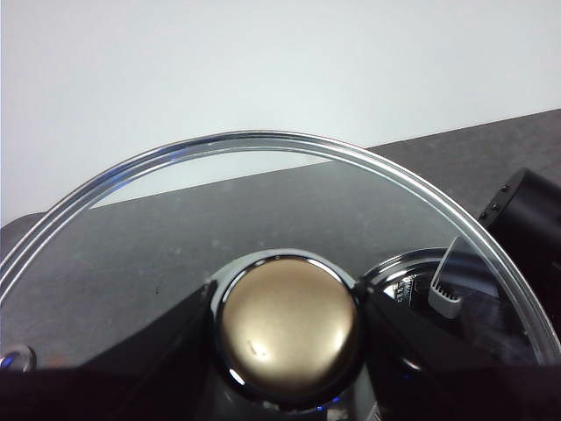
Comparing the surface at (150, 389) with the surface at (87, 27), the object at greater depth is the surface at (87, 27).
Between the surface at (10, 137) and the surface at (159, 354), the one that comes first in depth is the surface at (159, 354).
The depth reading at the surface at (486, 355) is 8.2 cm.
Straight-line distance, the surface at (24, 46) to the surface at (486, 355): 80.0 cm.
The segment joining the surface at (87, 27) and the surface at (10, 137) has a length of 25.0 cm.
